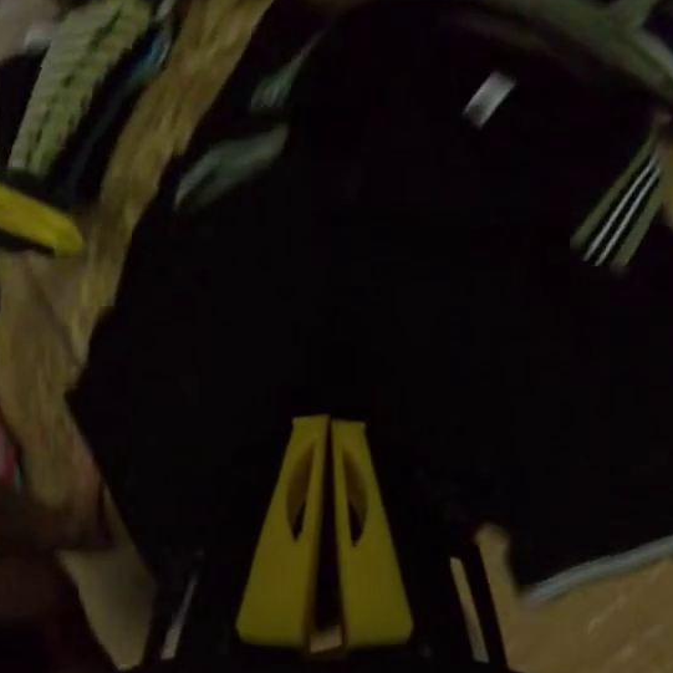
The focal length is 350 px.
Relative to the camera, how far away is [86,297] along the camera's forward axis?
1.239ft

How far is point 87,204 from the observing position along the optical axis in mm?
385

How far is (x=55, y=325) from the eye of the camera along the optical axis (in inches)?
16.03

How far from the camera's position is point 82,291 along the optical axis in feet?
1.263

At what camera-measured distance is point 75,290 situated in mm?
393

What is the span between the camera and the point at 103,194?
0.365m

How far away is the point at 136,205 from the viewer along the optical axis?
320 mm

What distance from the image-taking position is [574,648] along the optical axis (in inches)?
5.19
